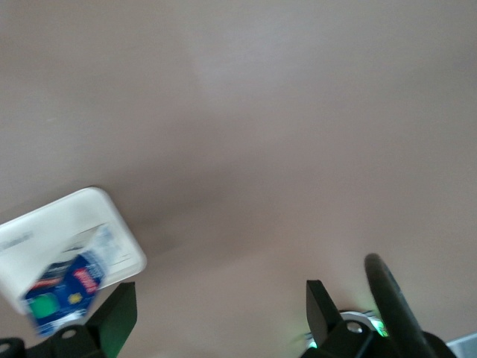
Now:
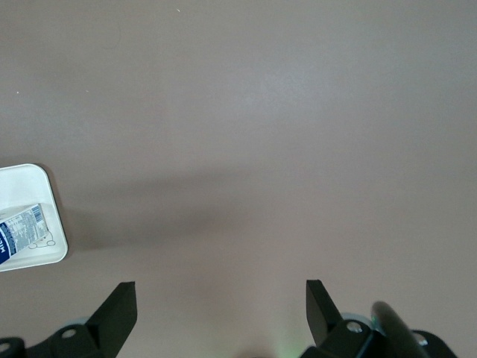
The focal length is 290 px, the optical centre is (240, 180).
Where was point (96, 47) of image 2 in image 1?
[118, 50]
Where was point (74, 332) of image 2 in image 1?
on the gripper
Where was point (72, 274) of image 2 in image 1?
[154, 279]
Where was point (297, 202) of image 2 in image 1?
[355, 157]
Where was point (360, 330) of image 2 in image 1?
on the gripper
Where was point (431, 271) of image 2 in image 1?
out of view
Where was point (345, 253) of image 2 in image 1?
[409, 194]
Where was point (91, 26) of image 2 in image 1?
[106, 28]
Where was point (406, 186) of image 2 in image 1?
[460, 114]
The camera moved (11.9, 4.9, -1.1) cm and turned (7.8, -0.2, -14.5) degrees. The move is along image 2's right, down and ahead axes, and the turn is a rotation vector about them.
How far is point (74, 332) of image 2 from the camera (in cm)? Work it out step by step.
Match in image 1: it moves with the camera, so can't triangulate
Estimated depth ≈ 10.4 cm
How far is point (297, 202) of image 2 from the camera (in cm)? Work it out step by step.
Match in image 1: (355, 157)
Lens distortion: small
With the camera's turn undone = (355, 157) rotated by (-7.8, 0.2, 14.5) degrees = (354, 226)
Shift in x = 354 - 297 = 57 px
Pixels from centre = 354 - 240 = 114 px
Depth = (focal length · move right - pixels from centre · move ahead) / shift = (290 · 11.9 - 114 · (-1.1)) / 57 = (3451 - (-125.4)) / 57 = 3576.4 / 57 = 62.7 cm
